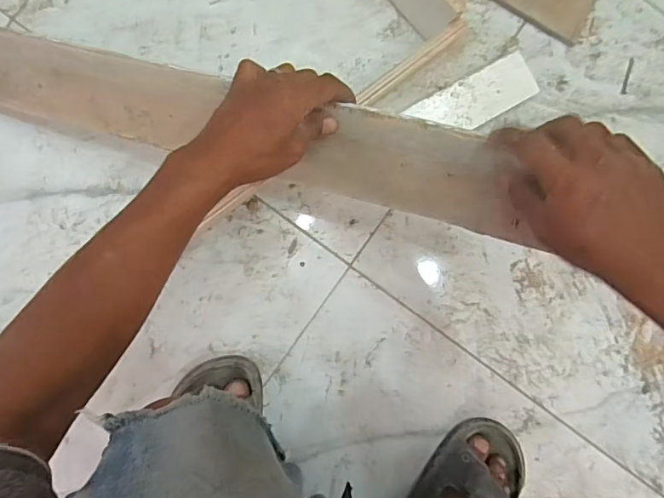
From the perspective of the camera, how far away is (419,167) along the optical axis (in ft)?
1.399

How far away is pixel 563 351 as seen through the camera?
0.654m

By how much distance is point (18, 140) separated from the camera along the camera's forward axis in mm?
552

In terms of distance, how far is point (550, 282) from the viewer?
65.0 cm

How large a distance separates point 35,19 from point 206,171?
403mm

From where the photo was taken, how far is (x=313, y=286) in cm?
60.9

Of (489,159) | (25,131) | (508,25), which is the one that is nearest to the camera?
(489,159)

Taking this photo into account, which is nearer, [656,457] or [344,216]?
[344,216]

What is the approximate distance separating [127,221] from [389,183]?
224 mm

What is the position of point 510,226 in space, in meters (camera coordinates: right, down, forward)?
(0.148, -0.020, 0.438)

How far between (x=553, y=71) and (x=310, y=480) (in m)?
0.589

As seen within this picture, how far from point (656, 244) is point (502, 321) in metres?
0.328

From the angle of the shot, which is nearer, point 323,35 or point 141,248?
point 141,248

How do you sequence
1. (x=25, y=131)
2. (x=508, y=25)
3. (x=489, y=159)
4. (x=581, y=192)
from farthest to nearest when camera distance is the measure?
1. (x=508, y=25)
2. (x=25, y=131)
3. (x=489, y=159)
4. (x=581, y=192)

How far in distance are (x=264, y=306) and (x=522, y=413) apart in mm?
346

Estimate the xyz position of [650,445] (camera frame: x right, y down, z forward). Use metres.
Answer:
(0.397, 0.246, 0.674)

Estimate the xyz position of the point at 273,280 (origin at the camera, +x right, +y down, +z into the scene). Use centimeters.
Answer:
(-7.2, 3.8, 60.2)

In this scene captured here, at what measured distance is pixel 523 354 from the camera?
0.647 metres

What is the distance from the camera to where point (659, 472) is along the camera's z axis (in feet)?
2.210

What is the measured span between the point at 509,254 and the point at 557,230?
288 millimetres

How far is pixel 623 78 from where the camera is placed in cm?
66.0

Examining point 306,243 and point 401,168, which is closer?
point 401,168

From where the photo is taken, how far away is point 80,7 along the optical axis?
0.567m
